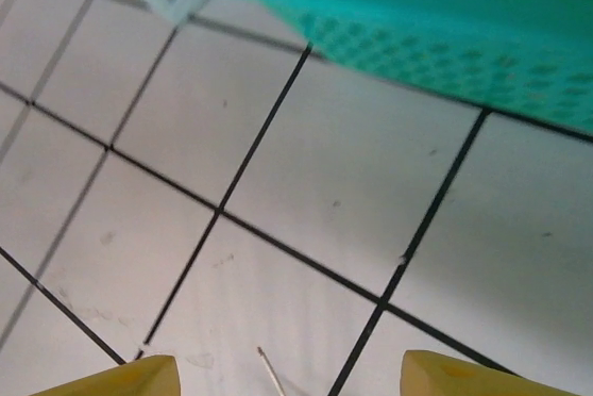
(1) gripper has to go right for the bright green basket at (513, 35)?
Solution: yes
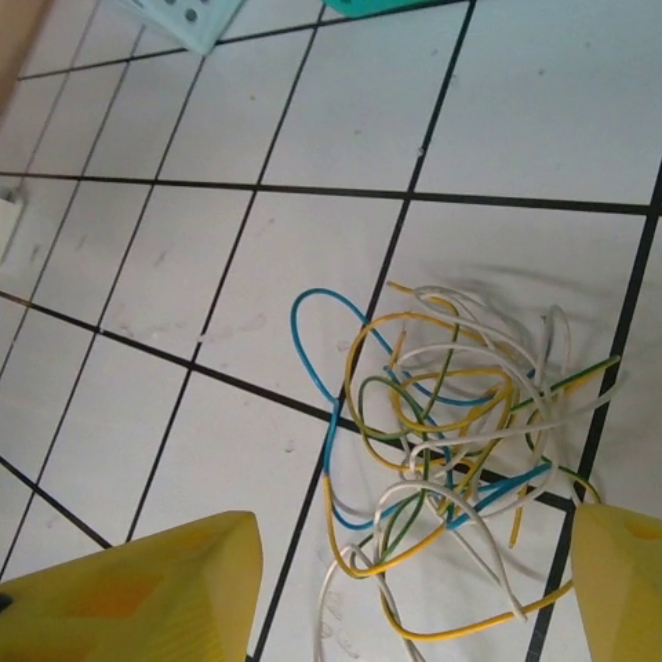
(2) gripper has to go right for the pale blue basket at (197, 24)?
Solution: no
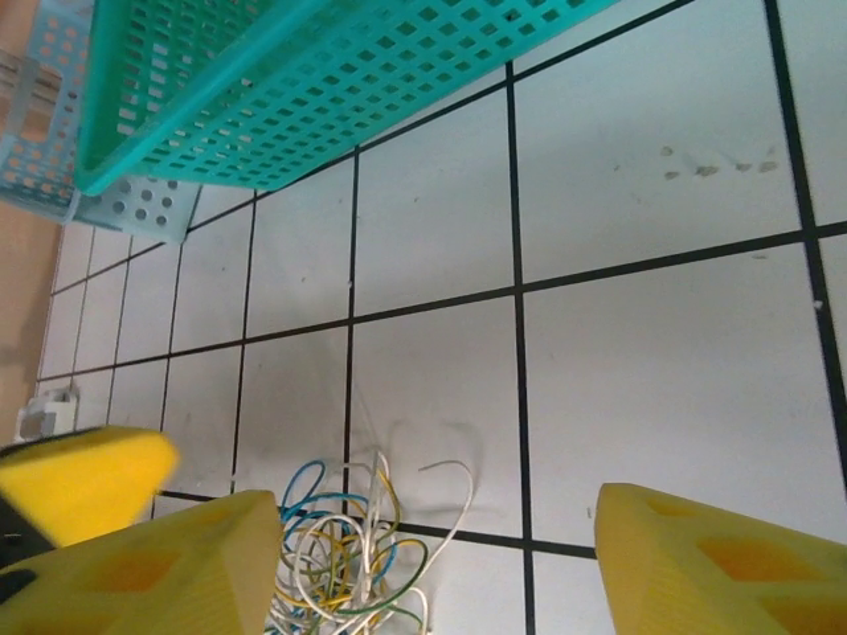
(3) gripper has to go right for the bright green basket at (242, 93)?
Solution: no
